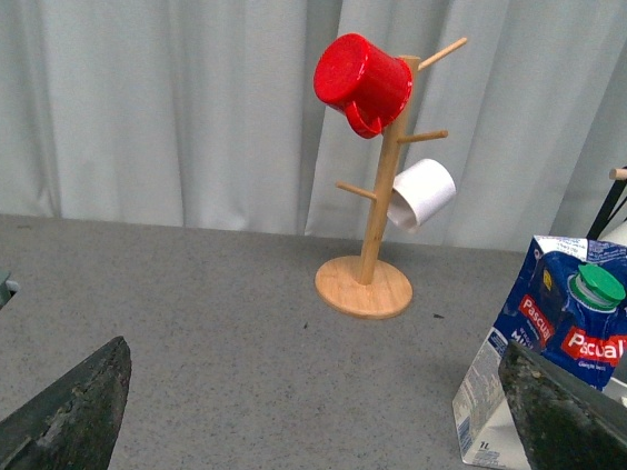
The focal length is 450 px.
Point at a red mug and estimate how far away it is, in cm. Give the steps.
Pixel: (364, 82)
Edges: (327, 48), (399, 114)
Span in the image = √((399 - 327)² + (114 - 48)²) = 98 px
Real span ≈ 9.3 cm
Distance from the camera = focal length · real span / span in the image = 450 · 9.3 / 98 = 42.7 cm
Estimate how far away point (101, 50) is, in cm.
57.9
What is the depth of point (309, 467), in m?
0.380
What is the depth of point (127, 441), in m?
0.390
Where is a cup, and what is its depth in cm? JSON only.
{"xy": [423, 189], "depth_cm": 51.5}
